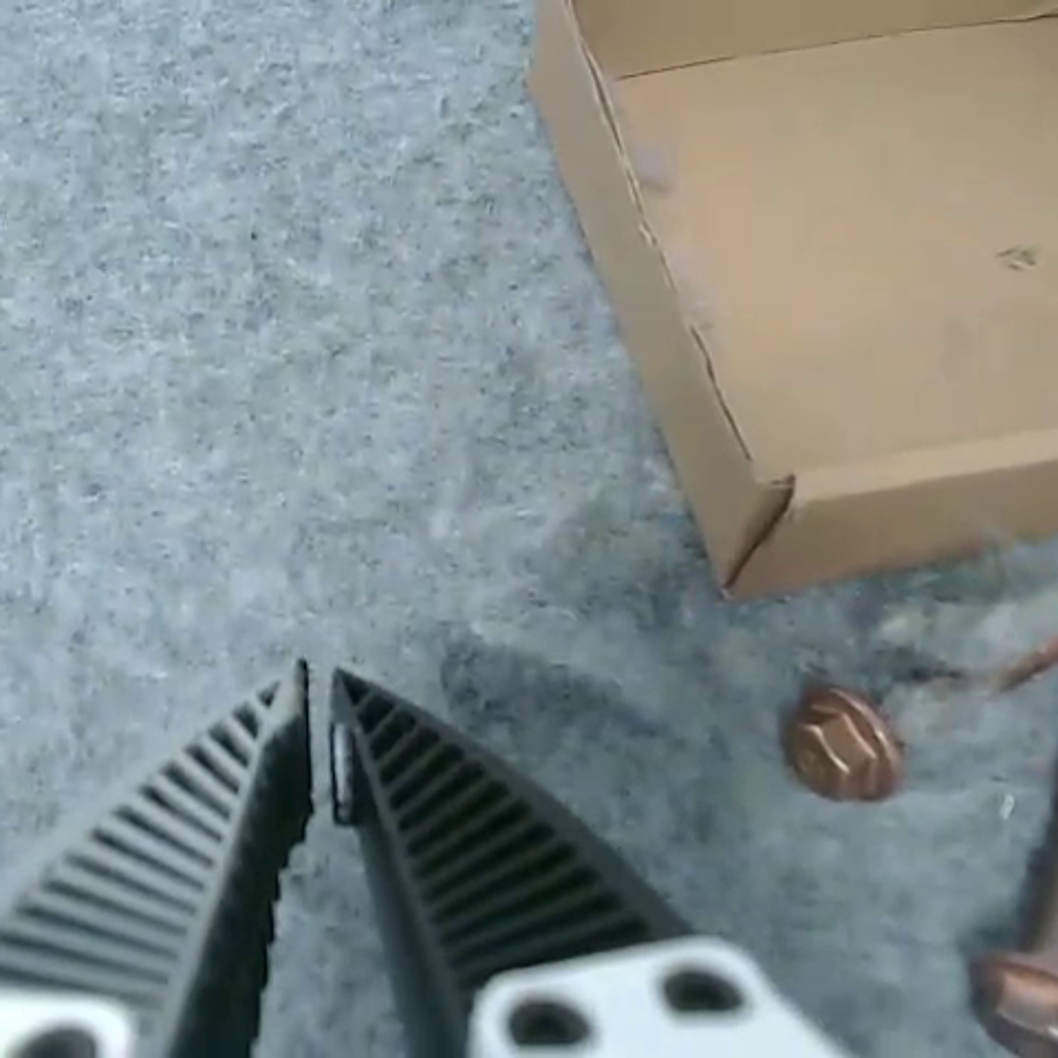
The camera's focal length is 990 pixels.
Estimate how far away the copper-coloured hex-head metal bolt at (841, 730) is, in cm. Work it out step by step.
True size ≈ 1.9 cm
Edges: (841, 688), (841, 799)
Size in the image = 799 − 688 = 111 px
Depth = focal length × true size / size in the image = 990 × 1.9 / 111 = 16.9 cm
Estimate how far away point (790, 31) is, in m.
0.252
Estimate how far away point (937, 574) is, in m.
0.189
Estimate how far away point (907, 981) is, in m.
0.159
